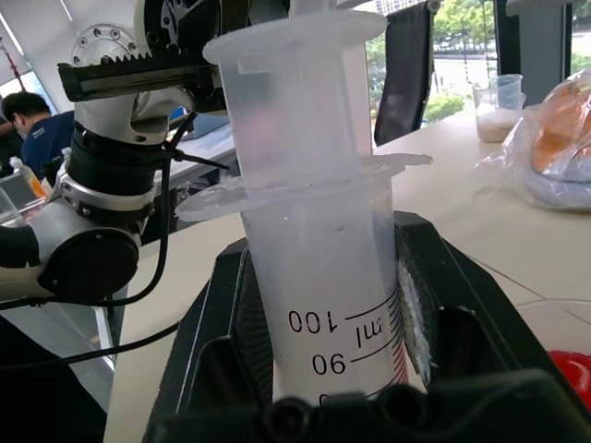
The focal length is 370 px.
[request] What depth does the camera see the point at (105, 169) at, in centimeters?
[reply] Around 24.1 cm
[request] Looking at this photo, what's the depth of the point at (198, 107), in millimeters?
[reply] Around 175 mm
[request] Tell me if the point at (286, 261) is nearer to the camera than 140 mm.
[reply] Yes
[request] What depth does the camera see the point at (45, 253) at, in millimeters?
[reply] Around 254 mm
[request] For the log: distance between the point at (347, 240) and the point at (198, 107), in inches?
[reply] Around 5.2 in
